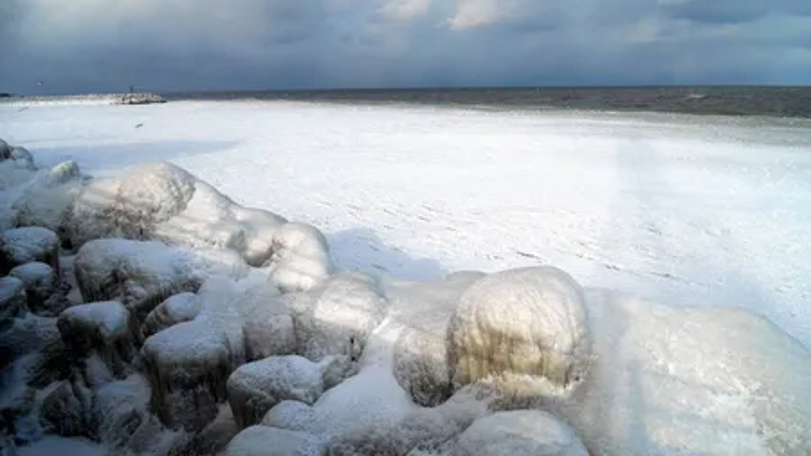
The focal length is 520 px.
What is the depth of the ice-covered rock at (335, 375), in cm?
421.5
